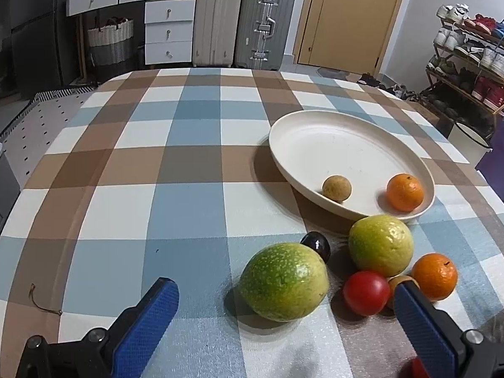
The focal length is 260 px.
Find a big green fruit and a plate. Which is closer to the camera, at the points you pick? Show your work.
Big green fruit: pixel (283, 282), depth ≈ 13.2 cm
Plate: pixel (293, 140), depth ≈ 30.1 cm
Comparison: 13.2 < 30.1
Closer: big green fruit
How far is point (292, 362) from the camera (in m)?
0.140
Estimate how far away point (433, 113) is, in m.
1.496
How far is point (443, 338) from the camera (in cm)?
6.4
